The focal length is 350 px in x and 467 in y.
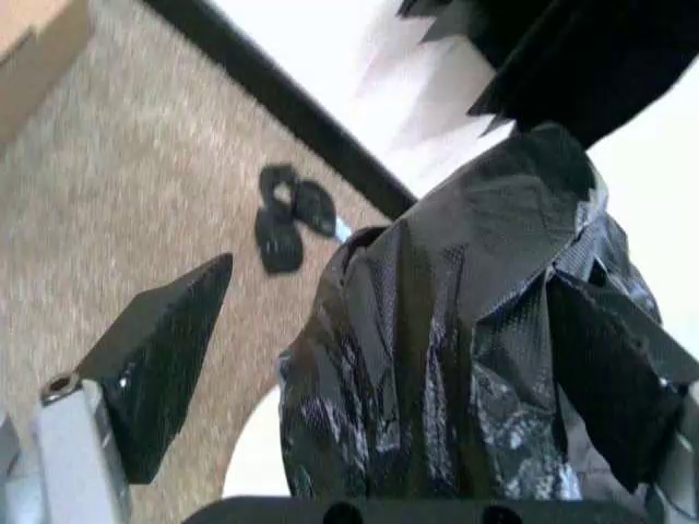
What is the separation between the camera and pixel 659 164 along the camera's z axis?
1.432 feet

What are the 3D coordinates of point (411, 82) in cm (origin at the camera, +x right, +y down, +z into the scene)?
(7.6, -16.0, 41.1)

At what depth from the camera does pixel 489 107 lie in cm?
32.9

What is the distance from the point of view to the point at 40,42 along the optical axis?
264 millimetres

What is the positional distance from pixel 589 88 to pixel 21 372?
0.464m

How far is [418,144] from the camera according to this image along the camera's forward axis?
46.5 cm

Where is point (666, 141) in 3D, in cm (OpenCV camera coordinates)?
(38.2, -11.2, 41.7)

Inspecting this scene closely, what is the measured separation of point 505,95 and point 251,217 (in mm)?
270

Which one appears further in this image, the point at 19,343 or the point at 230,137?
the point at 230,137

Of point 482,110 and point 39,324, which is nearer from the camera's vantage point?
point 39,324

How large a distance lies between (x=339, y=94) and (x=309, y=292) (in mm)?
184

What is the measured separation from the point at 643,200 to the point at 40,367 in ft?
2.191

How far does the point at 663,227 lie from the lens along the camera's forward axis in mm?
499

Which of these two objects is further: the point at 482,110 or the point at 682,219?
the point at 682,219

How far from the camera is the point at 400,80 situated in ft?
1.347

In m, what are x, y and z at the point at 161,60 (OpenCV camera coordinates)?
(-0.198, -0.165, 0.375)

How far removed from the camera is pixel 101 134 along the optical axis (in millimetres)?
318

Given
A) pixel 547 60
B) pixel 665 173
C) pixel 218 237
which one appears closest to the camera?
pixel 547 60

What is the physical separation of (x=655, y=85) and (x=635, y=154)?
179mm

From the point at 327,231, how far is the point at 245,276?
5.04 inches

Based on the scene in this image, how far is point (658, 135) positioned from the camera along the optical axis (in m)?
0.413

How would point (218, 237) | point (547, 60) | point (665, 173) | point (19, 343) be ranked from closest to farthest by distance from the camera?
point (19, 343) < point (547, 60) < point (218, 237) < point (665, 173)

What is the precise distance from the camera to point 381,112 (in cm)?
44.1
